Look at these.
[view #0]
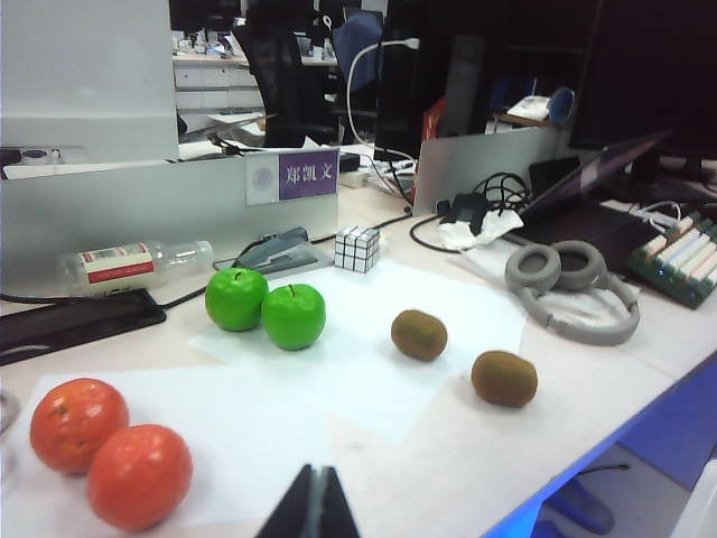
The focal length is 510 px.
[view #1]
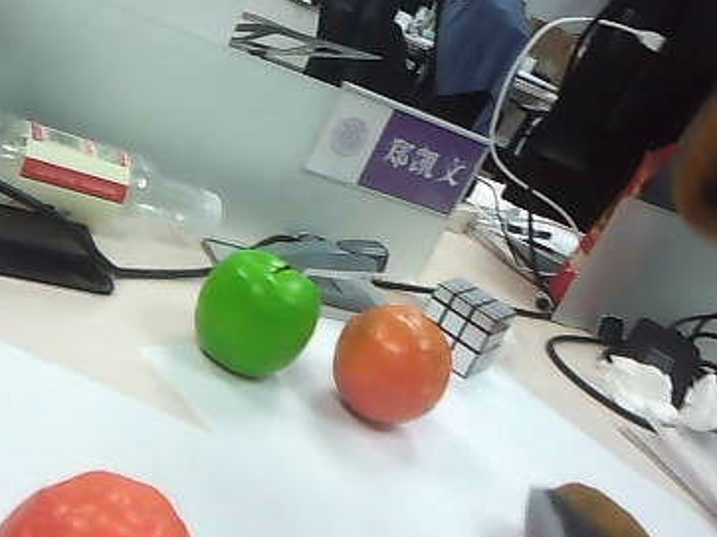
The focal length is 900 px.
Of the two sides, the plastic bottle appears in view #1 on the left.
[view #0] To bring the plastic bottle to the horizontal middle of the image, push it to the right.
